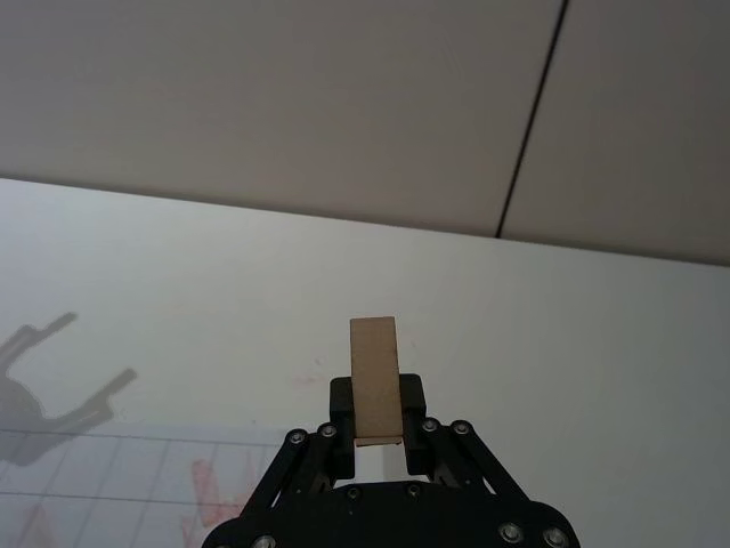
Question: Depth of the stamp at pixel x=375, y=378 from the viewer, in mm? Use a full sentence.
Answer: Measured from the camera, the stamp at pixel x=375, y=378 is 164 mm away.

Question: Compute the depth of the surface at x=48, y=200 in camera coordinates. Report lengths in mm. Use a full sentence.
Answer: Judging by eye, the surface at x=48, y=200 is 457 mm from the camera.

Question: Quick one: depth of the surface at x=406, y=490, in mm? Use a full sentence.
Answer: The camera depth at the surface at x=406, y=490 is 110 mm.

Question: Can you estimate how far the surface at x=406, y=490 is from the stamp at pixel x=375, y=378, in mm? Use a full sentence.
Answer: The straight-line distance between the stamp at pixel x=375, y=378 and the surface at x=406, y=490 is 56 mm.

